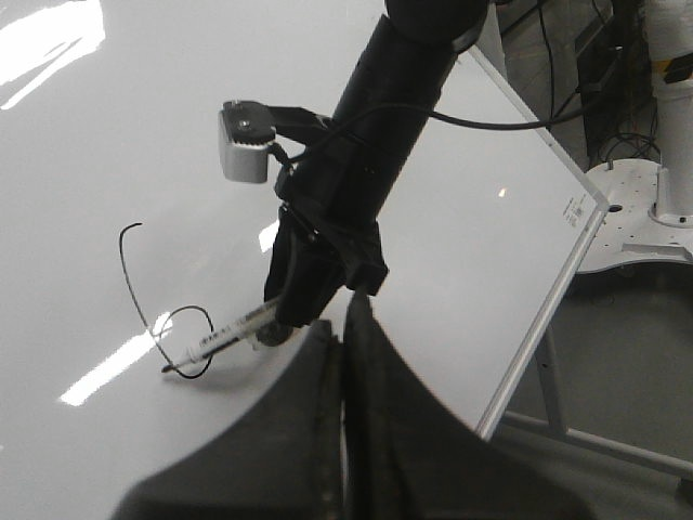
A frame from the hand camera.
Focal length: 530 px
Q: Camera distance of the spot at pixel 260,361 in centimeters? Return JSON.
A: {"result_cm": 43.1}
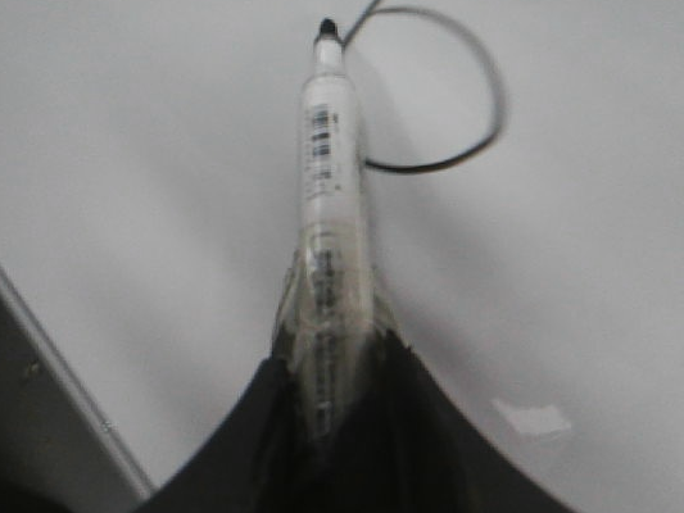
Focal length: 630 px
Q: Camera distance of the spot at pixel 512,508 in centimeters? Return JSON.
A: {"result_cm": 7.1}
